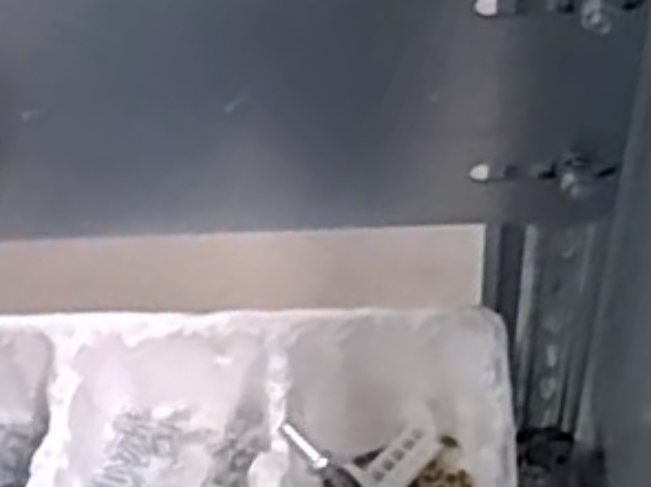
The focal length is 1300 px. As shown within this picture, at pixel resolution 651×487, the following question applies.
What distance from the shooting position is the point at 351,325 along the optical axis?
2.135ft

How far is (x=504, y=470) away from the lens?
0.609 metres

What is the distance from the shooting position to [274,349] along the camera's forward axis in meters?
0.657

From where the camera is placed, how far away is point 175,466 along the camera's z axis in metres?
0.698

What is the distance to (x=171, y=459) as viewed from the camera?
70.1 centimetres

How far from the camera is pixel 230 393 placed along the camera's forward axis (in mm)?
712

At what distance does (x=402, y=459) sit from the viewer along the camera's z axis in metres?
0.678

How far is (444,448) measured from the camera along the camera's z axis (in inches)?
27.35
